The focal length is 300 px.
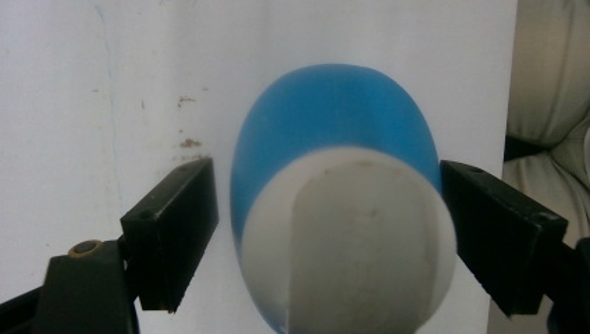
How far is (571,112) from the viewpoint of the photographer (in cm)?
33.7

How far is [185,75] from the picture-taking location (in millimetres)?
229

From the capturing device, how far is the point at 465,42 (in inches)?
8.46

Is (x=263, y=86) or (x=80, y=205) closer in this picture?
(x=263, y=86)

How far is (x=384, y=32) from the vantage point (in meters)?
0.22

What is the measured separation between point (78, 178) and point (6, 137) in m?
0.07

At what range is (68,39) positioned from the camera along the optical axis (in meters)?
0.23

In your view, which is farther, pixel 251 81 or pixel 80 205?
pixel 80 205

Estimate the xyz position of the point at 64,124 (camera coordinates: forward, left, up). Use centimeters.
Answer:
(23.9, 18.4, 3.4)

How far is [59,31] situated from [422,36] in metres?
0.27

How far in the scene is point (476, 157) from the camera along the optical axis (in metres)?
0.23

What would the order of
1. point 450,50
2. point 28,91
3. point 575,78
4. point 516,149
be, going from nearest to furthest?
point 450,50
point 28,91
point 575,78
point 516,149

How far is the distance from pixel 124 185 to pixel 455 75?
0.881 feet

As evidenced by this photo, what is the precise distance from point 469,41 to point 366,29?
0.07 meters

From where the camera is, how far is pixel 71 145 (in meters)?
0.24

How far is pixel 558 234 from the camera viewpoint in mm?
65

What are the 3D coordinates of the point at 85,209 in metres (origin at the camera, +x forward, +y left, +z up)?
(0.248, 0.173, -0.035)
